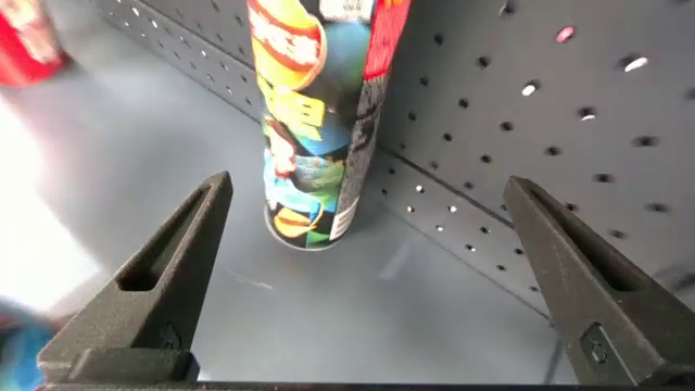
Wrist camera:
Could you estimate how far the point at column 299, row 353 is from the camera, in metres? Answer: 0.234
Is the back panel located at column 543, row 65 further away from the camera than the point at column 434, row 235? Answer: no
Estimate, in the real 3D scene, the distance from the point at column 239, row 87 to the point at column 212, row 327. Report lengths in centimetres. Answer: 19.7
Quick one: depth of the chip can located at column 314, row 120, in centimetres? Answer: 16.8
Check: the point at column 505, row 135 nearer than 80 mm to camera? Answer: no
